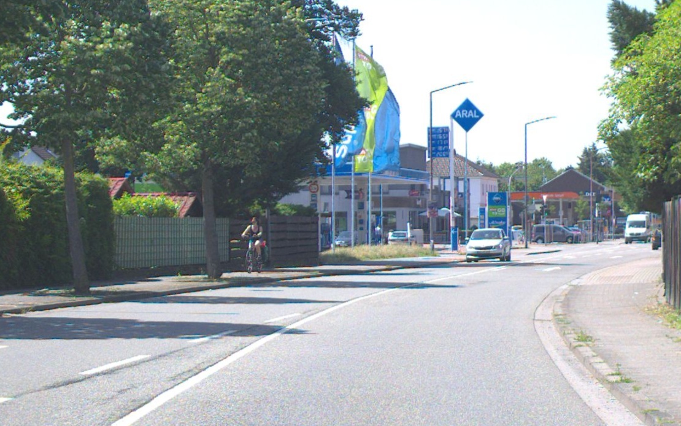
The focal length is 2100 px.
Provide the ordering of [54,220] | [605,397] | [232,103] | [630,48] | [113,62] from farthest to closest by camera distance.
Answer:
[232,103], [54,220], [113,62], [630,48], [605,397]

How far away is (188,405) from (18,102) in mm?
28072

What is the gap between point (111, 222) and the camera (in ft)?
175

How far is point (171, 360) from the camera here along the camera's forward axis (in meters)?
23.6

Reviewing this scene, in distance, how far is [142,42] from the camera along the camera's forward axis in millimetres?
41600

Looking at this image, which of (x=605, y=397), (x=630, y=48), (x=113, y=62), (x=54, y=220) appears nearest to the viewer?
(x=605, y=397)

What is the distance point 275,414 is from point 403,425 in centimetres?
135

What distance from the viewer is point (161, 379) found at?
20.5m

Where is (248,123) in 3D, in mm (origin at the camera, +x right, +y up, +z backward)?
(-2347, 2256, -53808)

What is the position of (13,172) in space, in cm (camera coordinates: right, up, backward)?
(-718, 88, -4639)

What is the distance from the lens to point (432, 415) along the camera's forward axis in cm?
1693

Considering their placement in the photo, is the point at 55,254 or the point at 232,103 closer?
the point at 55,254

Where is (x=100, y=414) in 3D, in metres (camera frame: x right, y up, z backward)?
(-1.92, -1.59, -16.81)

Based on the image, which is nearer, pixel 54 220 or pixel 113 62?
pixel 113 62

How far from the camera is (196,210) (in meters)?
62.6

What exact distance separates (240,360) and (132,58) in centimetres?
1913

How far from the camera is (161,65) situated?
42042 millimetres

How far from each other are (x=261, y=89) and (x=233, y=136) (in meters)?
1.77

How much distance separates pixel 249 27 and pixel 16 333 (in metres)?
25.0

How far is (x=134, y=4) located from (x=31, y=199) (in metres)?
5.34

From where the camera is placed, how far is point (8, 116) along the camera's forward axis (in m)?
41.6

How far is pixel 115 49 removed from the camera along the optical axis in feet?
137
